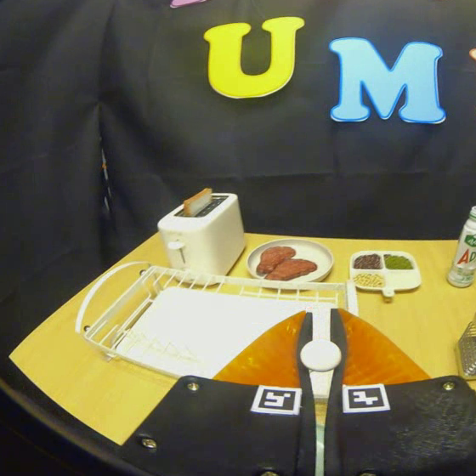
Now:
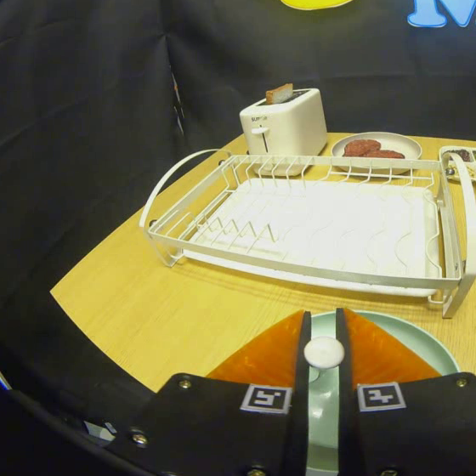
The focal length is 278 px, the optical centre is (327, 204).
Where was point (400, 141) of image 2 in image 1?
[314, 248]
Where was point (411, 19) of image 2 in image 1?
[334, 113]
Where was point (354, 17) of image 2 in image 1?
[279, 109]
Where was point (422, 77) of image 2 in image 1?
[338, 175]
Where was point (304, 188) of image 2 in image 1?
[220, 301]
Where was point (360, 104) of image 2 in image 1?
[280, 203]
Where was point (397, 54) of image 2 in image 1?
[316, 152]
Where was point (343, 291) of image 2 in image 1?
hidden
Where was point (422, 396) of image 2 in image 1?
on the gripper
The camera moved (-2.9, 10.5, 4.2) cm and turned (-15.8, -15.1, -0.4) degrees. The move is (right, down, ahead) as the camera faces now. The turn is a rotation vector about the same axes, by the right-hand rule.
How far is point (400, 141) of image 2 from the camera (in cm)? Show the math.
Match in image 1: (314, 248)
Lens distortion: too large to triangulate
Depth by eye ≈ 64.4 cm
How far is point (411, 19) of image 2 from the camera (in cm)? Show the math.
Match in image 1: (334, 113)
Lens distortion: too large to triangulate
Depth by eye ≈ 60.3 cm
